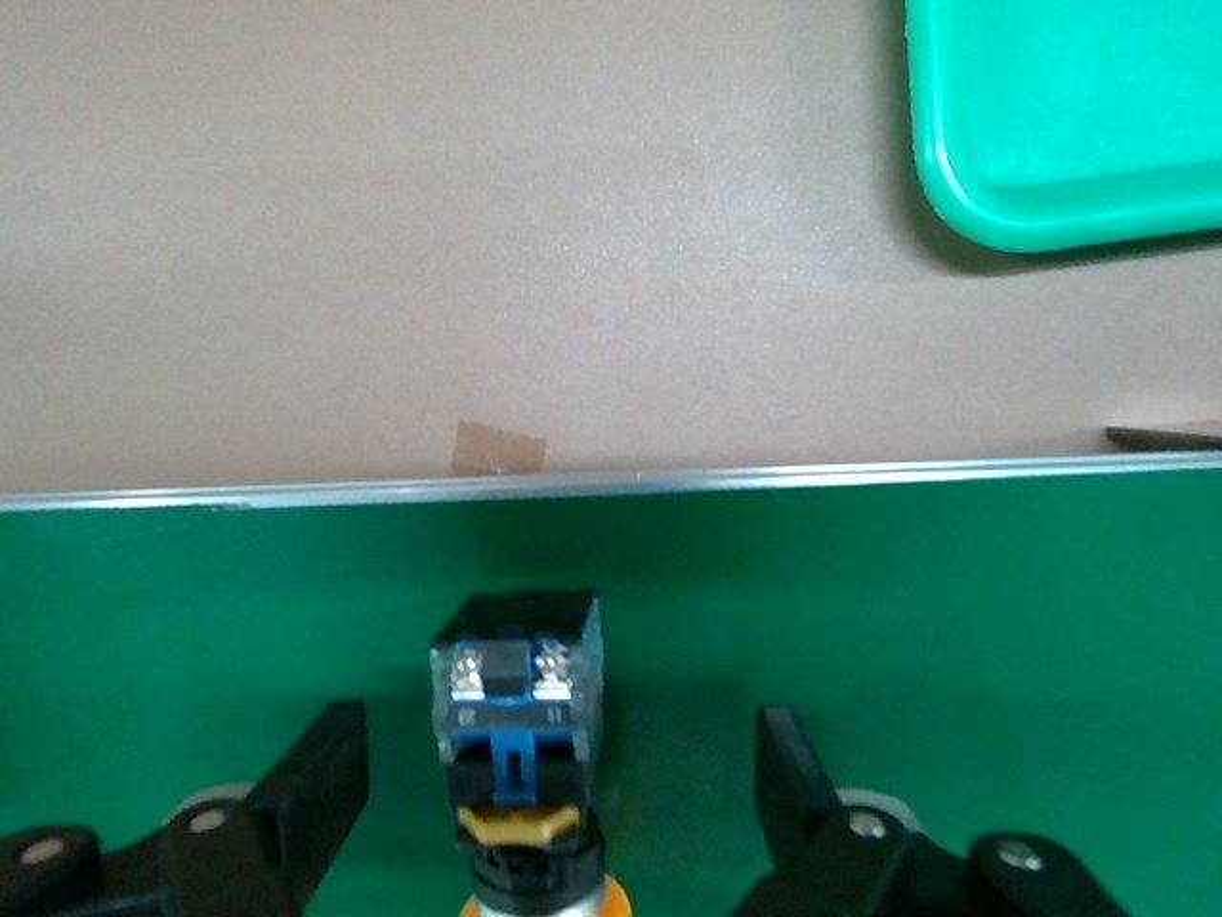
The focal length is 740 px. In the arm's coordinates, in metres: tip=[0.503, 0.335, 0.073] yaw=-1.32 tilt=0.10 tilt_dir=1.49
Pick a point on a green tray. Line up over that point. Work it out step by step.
Green tray: pixel (1066, 119)
Going straight down, the gripper lands at: (567, 730)
Error right in the image ≈ 0.139 m
Error up in the image ≈ 0.152 m
Image right, in the arm's axes = (cos(yaw), sin(yaw)) = (cos(-1.32), sin(-1.32)) = (0.248, -0.969)
Image up, in the arm's axes = (-sin(yaw), cos(yaw)) = (0.969, 0.248)
Move = error right * image right + error up * image up = 0.139 * (0.248, -0.969) + 0.152 * (0.969, 0.248) = (0.182, -0.097) m
New position = tip + move = (0.503, 0.335) + (0.182, -0.097) = (0.685, 0.238) m
Distance to move = sqrt(0.182^2 + (-0.097)^2) = 0.206 m
Lined up already (within 0.02 m)? 0.206 >= 0.02, so no
